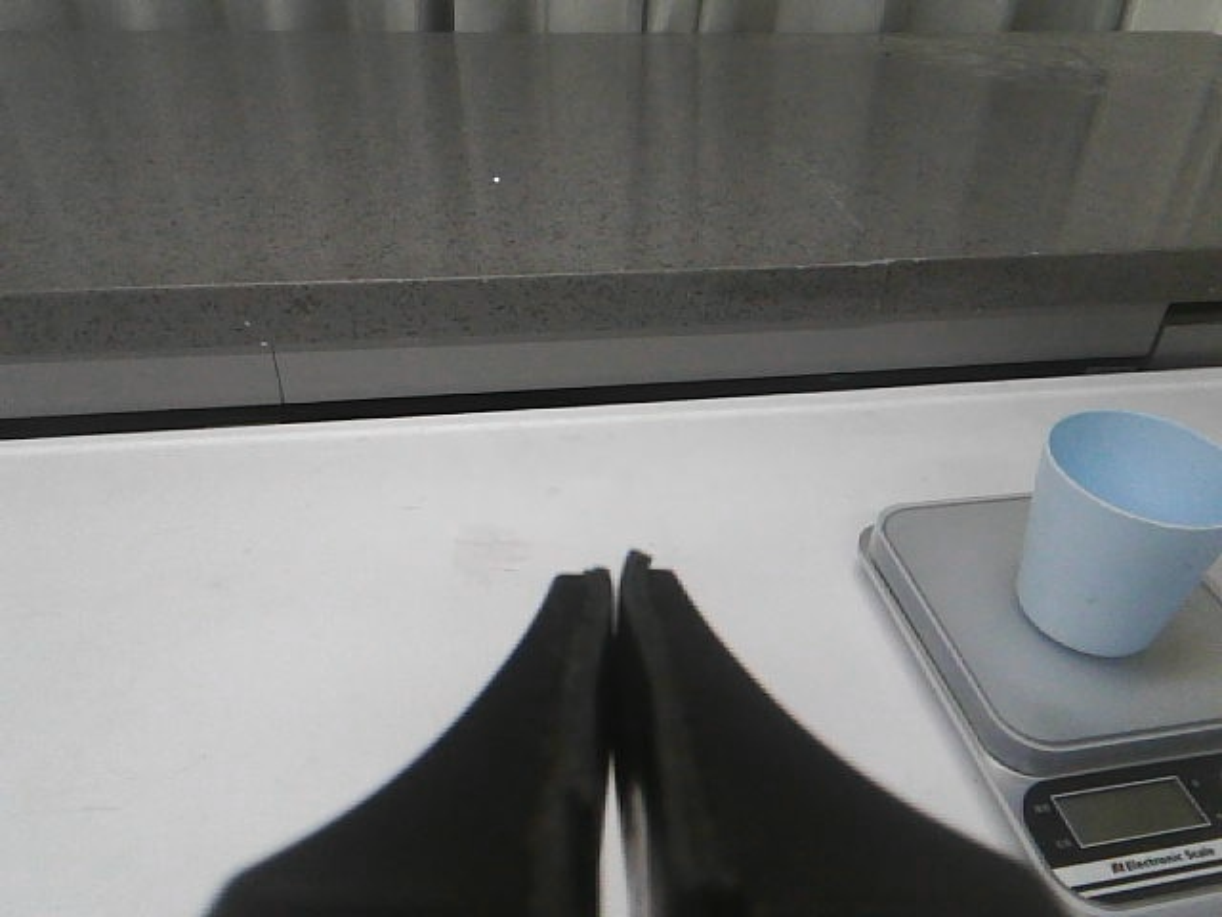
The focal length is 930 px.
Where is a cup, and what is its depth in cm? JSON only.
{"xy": [1121, 539], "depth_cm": 34.5}
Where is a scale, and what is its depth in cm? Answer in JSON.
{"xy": [1096, 753], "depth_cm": 36.3}
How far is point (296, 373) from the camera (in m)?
0.575
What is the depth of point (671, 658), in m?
0.095
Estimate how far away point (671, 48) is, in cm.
101.7
